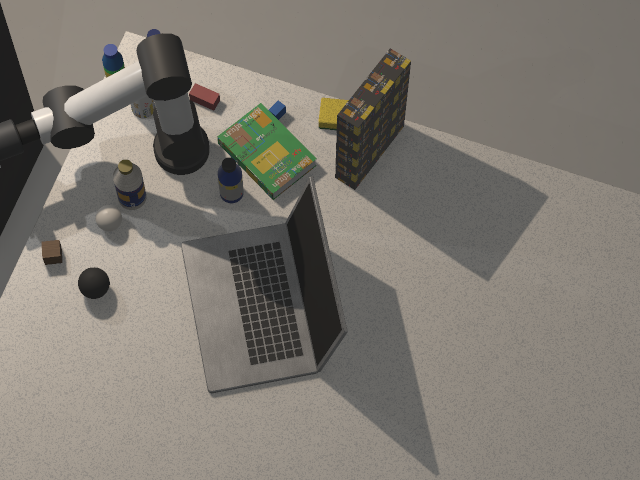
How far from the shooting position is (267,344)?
3.52 m

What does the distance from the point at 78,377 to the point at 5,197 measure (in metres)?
1.07

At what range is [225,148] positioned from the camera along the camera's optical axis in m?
3.70

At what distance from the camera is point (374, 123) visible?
350.0 cm

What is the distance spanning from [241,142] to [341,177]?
0.23 m

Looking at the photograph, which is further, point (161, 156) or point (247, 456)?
point (161, 156)

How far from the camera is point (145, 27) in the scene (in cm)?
476.6

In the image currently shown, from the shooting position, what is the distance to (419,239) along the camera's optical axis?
362.9 cm

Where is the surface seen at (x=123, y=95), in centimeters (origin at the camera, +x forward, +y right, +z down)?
(340.6, -39.6, -29.2)

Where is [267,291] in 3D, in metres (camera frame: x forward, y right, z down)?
(3.564, -0.111, 0.109)

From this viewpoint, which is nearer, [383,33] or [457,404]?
[457,404]

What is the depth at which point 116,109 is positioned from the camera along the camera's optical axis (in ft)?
11.33

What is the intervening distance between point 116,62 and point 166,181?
28.1cm

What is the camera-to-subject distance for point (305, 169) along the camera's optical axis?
12.050 ft

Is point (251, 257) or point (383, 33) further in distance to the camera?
point (383, 33)

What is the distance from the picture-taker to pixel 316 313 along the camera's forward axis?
346.7cm

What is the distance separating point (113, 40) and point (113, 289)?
4.442ft
